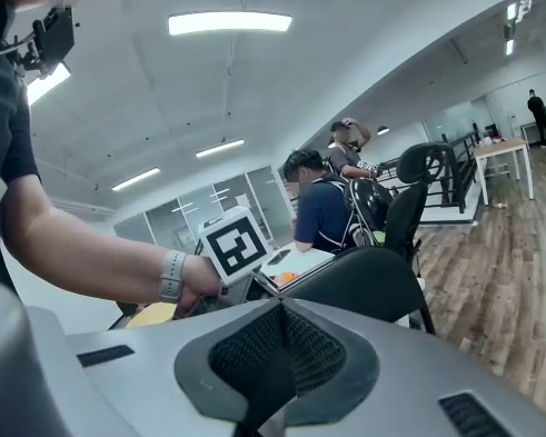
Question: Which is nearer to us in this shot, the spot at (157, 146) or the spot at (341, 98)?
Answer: spot at (341, 98)

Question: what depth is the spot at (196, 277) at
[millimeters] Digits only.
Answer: 190

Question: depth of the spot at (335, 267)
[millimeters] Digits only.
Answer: 263

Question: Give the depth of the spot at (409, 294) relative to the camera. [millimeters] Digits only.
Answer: 262

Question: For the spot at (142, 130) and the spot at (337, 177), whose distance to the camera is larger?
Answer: spot at (142, 130)

